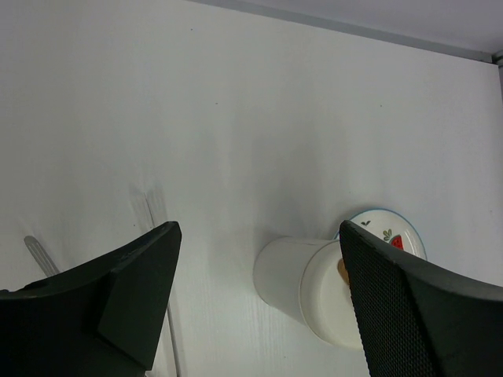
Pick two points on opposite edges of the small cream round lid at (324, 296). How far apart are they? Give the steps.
True size ≈ 8.4 cm
Endpoints: (315, 254), (335, 344)
Size in pixels = √((335 - 315)² + (344 - 254)²) = 92 px
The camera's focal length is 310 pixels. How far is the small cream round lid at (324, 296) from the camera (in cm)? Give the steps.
Depth = focal length · true size / size in pixels = 310 · 8.4 / 92 = 28.3 cm
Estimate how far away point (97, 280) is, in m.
0.08
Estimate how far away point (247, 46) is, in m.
0.47
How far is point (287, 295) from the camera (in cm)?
32.9
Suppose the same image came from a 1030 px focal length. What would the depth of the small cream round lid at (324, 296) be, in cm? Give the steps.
Depth = focal length · true size / size in pixels = 1030 · 8.4 / 92 = 94.0 cm
